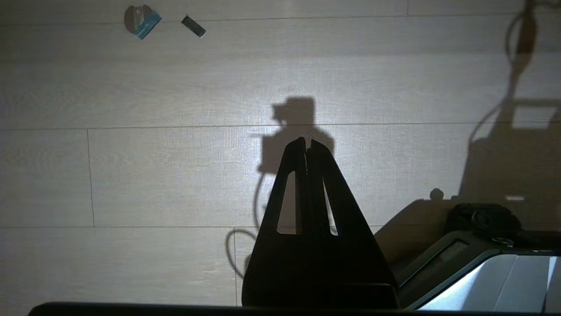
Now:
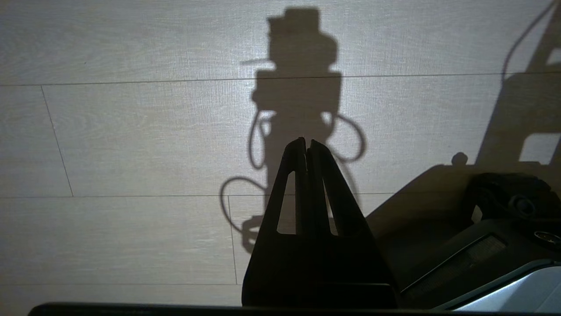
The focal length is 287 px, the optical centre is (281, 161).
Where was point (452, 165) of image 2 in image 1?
[431, 199]
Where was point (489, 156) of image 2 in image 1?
[462, 191]
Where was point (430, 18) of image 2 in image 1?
[398, 81]
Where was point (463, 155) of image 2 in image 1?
[439, 191]
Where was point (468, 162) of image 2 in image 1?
[444, 197]
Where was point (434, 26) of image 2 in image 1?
[402, 87]
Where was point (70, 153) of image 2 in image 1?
[99, 186]
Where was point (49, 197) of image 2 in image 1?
[72, 227]
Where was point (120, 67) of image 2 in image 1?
[153, 115]
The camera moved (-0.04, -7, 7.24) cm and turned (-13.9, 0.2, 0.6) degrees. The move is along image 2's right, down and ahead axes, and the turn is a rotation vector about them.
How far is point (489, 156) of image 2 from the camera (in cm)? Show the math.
Match in image 1: (462, 191)
Lens distortion: small
Corrected for the turn = (462, 191) rotated by (13.9, -0.2, -0.6) degrees = (461, 119)
Shift in y = 119 - 156 = -37 px
Pixels from centre = 119 - 161 = -42 px
Depth = (focal length · move down - pixels from centre · move ahead) / shift = (287 · (-7) - (-42) · 7.24) / (-37) = (-2009 - (-304.08)) / (-37) = -1704.92 / (-37) = 46.1 cm
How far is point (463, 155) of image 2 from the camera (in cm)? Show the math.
Match in image 1: (439, 191)
Lens distortion: small
Corrected for the turn = (439, 191) rotated by (13.9, -0.2, -0.6) degrees = (438, 119)
Shift in y = 119 - 155 = -36 px
Pixels from centre = 119 - 161 = -42 px
Depth = (focal length · move down - pixels from centre · move ahead) / shift = (287 · (-7) - (-42) · 7.24) / (-36) = (-2009 - (-304.08)) / (-36) = -1704.92 / (-36) = 47.4 cm
